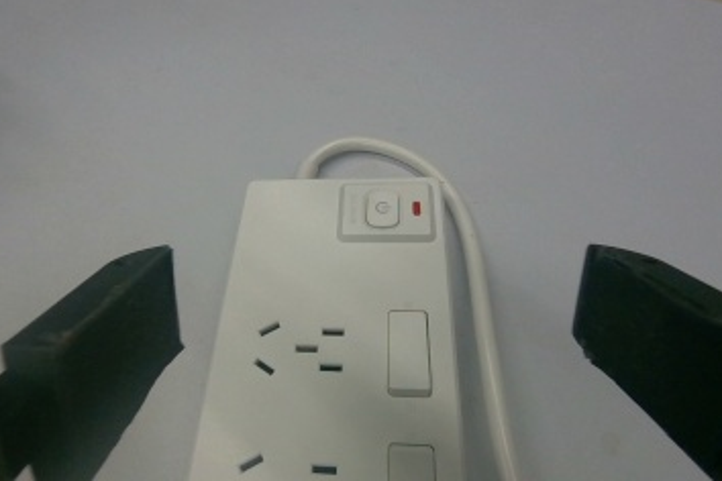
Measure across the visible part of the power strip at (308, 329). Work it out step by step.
Actual size: about 8.4 cm
Edges: (219, 329), (451, 329)
Apparent size = 451 - 219 = 232 px
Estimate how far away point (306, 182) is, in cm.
19.6
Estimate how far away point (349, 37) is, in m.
0.289
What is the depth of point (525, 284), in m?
0.185
